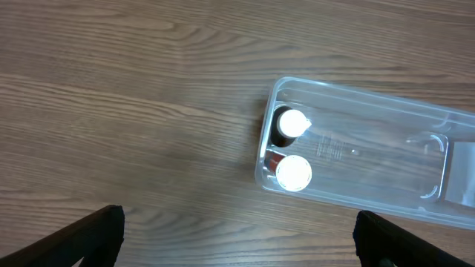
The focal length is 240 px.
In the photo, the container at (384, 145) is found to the right of the gripper.
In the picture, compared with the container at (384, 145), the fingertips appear lower.
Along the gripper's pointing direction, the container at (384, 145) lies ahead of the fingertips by 261 mm.
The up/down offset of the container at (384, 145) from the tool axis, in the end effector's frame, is 110 mm down.
